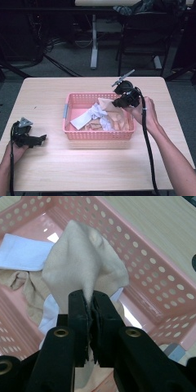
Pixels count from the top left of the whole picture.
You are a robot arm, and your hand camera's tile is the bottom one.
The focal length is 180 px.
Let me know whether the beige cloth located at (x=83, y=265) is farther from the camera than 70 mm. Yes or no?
Yes.
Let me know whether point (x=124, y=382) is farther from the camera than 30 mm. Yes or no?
Yes.
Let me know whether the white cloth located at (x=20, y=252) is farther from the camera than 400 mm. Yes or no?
No.
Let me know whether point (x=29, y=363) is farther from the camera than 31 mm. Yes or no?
Yes.
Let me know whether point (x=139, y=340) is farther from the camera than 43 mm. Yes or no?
Yes.
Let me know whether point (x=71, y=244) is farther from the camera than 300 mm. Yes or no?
No.
